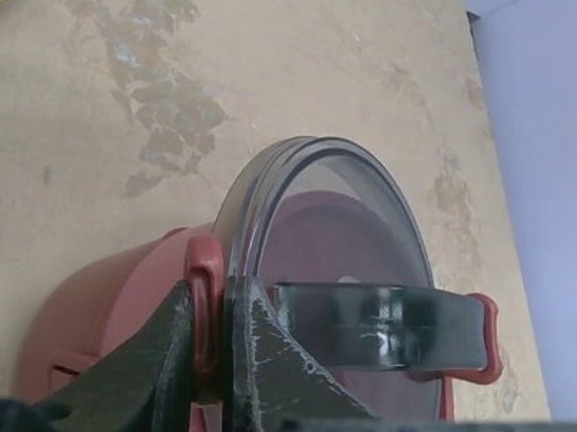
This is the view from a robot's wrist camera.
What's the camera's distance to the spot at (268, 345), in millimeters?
101 mm.
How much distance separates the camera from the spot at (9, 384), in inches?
About 12.2 in.
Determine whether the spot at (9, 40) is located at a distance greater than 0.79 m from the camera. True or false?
False.
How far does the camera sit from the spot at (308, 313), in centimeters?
I'd say 17.1 cm.
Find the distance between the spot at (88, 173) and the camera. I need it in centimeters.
It's about 37.0 cm away.
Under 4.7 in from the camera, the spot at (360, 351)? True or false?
False.
